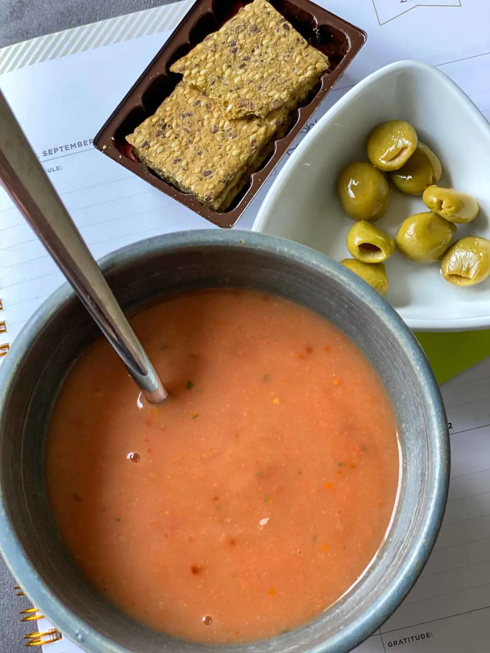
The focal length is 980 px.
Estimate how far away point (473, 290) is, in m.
0.390
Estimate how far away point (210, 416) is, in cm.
33.3
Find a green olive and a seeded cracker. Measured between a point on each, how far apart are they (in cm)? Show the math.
Green olive: pixel (424, 237), depth ~ 38.7 cm
Seeded cracker: pixel (199, 144), depth ~ 40.2 cm
Difference across the image ~ 9.8 cm
Depth difference = 40.2 - 38.7 = 1.5 cm
Straight-line distance = sqrt(difference across the image**2 + depth difference**2) = sqrt(9.8**2 + 1.5**2) = 9.9 cm
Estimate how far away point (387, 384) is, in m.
0.333
